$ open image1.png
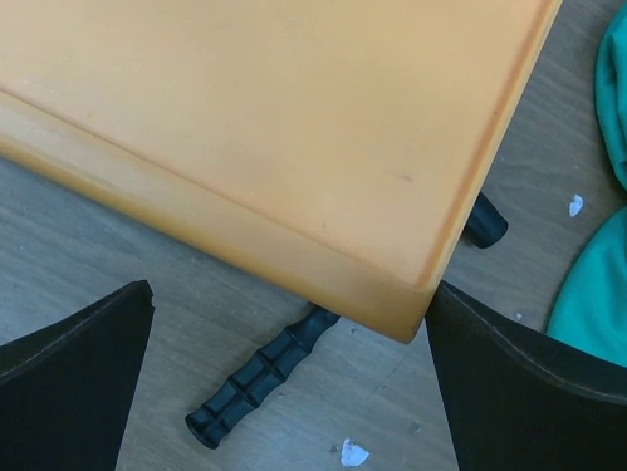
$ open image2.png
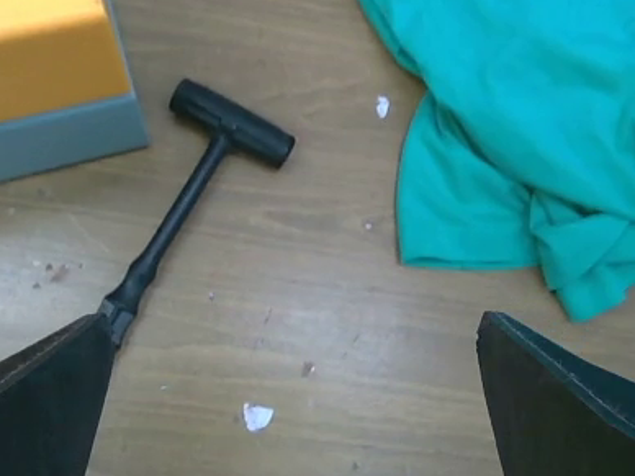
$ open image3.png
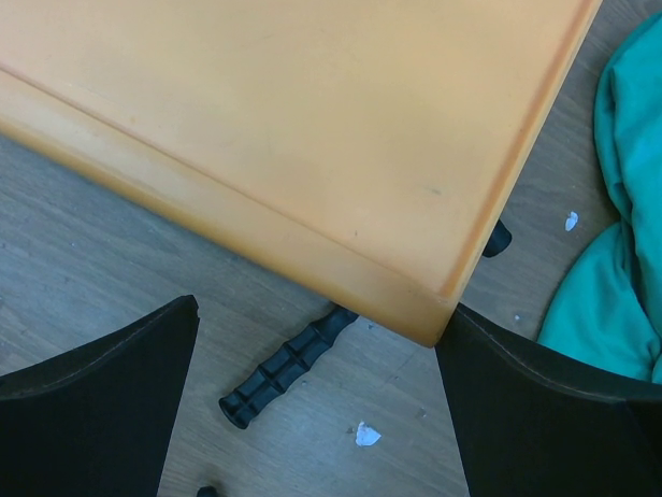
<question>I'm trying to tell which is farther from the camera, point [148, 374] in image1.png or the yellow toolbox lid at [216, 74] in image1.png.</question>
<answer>point [148, 374] in image1.png</answer>
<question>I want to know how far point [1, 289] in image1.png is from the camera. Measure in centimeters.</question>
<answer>25.9</answer>
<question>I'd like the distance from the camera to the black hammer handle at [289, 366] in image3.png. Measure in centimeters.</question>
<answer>25.3</answer>
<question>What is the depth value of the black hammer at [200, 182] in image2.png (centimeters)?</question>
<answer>36.0</answer>
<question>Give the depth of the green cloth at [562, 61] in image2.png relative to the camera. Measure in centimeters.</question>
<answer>34.8</answer>
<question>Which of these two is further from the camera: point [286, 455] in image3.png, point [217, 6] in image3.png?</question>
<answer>point [286, 455] in image3.png</answer>
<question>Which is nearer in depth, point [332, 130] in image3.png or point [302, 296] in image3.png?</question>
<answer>point [332, 130] in image3.png</answer>
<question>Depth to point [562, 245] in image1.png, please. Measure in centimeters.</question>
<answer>29.9</answer>
